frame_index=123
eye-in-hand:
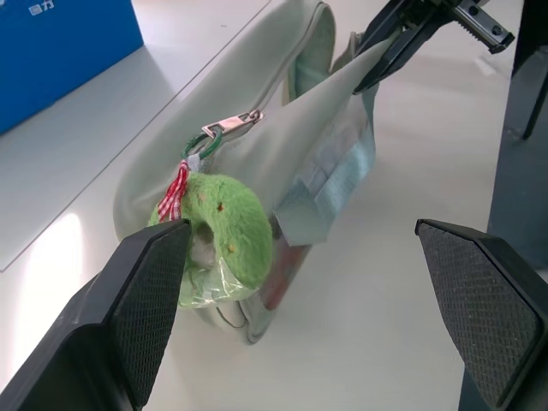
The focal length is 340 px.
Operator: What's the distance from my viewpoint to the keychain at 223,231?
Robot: 0.111 meters
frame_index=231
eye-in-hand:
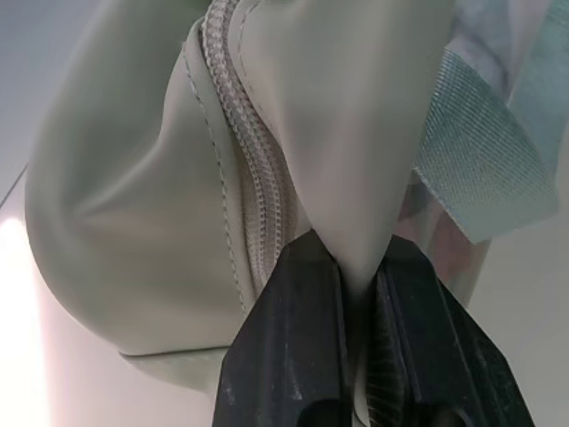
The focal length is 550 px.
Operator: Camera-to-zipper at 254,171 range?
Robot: 0.099 meters
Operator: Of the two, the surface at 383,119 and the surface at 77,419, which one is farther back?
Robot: The surface at 77,419
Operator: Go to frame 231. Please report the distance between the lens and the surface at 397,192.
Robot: 0.079 meters
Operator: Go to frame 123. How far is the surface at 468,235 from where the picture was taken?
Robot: 0.081 meters
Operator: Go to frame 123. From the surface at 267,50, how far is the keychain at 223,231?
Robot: 0.148 meters
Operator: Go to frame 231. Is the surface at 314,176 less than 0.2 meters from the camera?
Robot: Yes
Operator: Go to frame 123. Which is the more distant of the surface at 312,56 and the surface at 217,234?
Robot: The surface at 312,56
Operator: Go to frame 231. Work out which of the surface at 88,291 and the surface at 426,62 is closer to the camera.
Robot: The surface at 426,62
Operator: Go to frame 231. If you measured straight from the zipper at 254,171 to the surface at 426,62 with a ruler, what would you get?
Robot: 0.036 meters
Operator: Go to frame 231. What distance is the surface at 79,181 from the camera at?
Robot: 0.119 meters
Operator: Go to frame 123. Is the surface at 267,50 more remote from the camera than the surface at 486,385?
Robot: Yes
